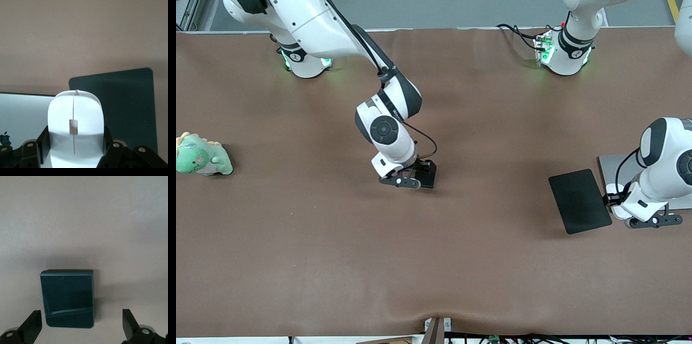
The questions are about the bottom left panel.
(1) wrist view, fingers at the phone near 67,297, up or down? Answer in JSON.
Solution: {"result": "up"}
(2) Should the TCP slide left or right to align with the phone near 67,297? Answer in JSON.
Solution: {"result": "left"}
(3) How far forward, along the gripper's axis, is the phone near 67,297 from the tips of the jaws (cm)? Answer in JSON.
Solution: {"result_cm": 1.9}
